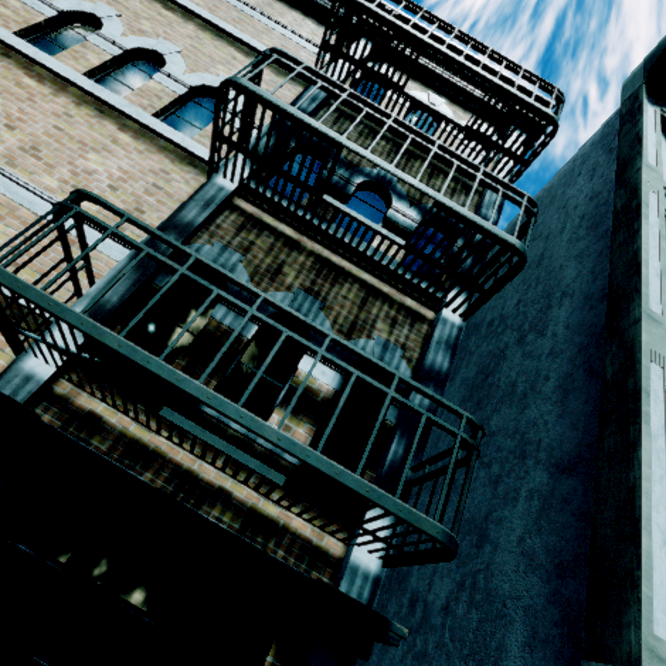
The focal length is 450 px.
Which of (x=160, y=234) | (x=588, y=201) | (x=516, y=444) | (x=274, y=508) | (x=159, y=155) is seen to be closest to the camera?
(x=160, y=234)

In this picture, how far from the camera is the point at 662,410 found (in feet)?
13.4

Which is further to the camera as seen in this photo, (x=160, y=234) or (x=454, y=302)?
(x=454, y=302)

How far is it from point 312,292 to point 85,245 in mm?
2189

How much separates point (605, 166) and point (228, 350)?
7.28 m

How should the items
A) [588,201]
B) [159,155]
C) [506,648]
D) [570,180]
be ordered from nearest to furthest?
[506,648], [159,155], [588,201], [570,180]

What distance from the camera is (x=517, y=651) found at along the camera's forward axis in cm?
408

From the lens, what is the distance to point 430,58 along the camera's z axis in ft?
26.6

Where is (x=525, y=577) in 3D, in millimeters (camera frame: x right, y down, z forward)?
(1811, 2282, 4450)

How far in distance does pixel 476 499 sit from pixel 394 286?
3.00 metres

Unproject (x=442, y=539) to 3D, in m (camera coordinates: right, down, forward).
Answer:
(0.62, 1.15, 2.64)

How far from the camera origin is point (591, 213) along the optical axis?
720 cm

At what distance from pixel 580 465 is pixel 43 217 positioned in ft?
16.4

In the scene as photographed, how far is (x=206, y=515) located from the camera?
3597mm

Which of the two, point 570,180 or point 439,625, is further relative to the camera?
point 570,180

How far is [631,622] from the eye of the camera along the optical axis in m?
3.16

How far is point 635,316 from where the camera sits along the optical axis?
471cm

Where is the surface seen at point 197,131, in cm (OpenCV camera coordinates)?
(-175, -262, 568)

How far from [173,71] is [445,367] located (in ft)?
16.9

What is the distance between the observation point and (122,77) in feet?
18.8

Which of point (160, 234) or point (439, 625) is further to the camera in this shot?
point (439, 625)

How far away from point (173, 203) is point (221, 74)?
97.9 inches

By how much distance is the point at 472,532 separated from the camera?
5.69 m
